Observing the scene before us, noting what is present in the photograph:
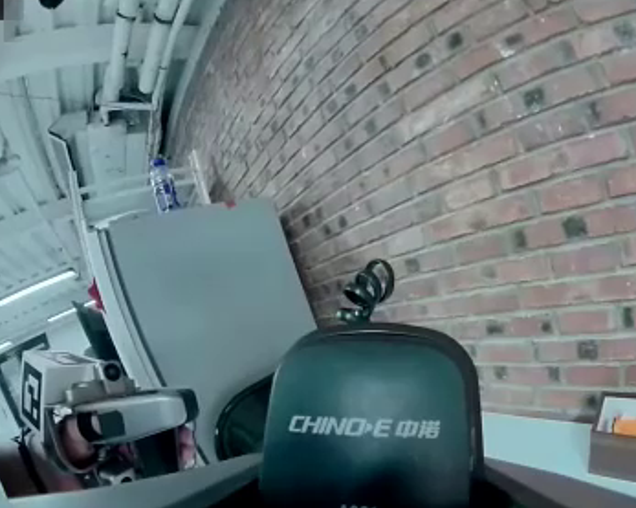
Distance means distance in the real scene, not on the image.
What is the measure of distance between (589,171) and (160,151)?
260.1cm

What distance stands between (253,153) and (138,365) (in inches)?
34.38

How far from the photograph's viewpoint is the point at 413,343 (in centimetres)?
8.3

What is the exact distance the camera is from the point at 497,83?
0.432 m

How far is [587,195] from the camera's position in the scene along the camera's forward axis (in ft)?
1.115

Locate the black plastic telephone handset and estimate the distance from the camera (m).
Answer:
(365, 472), 0.066 m

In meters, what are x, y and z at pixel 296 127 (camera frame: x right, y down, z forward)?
(-0.078, -0.410, 0.913)

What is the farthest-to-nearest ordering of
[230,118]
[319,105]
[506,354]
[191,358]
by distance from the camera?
[230,118]
[319,105]
[191,358]
[506,354]

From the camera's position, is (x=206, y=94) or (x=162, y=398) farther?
(x=206, y=94)

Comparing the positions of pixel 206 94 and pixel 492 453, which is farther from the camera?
pixel 206 94

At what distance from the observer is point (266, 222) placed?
92.4 centimetres

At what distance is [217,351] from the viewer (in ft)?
2.369

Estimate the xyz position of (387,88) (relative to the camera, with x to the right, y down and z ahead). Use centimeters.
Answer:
(14.6, -39.6, 62.5)

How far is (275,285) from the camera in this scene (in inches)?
34.67

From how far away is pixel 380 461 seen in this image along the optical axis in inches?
2.61

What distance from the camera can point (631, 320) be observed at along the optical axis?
28.3cm

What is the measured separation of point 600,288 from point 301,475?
55.9 cm

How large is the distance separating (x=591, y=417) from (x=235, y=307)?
0.936 m
